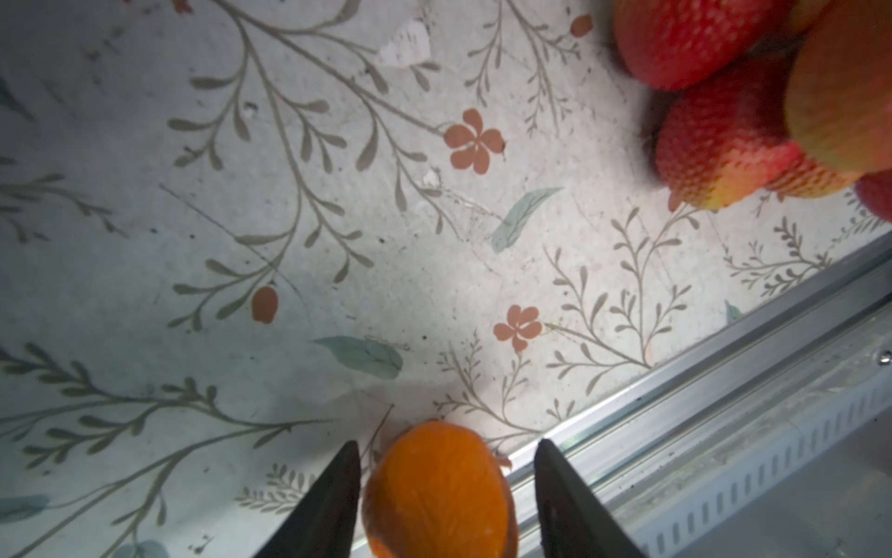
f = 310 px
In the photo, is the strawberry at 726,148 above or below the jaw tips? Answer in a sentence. The strawberry at 726,148 appears above the jaw tips in the photo.
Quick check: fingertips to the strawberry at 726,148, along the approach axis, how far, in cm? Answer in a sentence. Looking down the gripper's axis, the fingertips are behind the strawberry at 726,148 by 3.3 cm.
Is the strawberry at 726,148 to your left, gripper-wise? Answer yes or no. no
